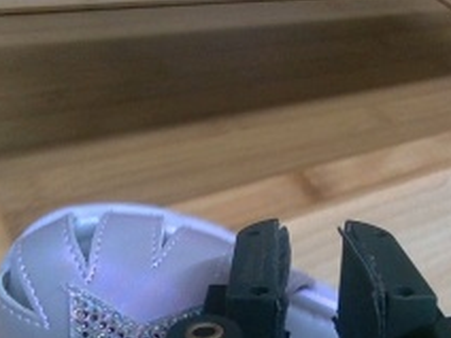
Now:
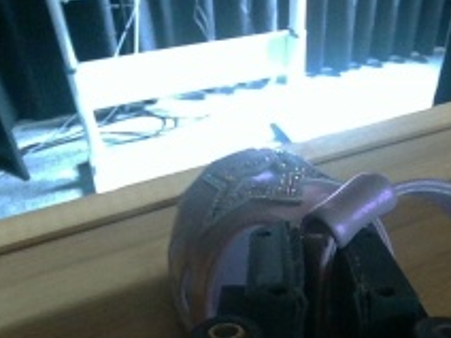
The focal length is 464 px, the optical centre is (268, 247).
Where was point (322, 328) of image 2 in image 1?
moved
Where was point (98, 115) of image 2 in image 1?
out of view
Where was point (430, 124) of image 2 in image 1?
out of view
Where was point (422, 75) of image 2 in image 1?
out of view
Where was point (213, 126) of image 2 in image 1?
out of view
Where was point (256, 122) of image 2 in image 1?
out of view
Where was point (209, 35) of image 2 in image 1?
out of view
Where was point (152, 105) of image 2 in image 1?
out of view
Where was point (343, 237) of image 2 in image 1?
moved
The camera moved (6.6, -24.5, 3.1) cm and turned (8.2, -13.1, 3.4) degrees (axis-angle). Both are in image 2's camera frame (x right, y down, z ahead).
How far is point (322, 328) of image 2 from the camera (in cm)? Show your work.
Same point in image 1: it moved, so can't triangulate
Depth by eye ≈ 9.2 cm
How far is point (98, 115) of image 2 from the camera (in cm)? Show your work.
Same point in image 1: out of view, so can't triangulate
Depth by eye ≈ 197.8 cm
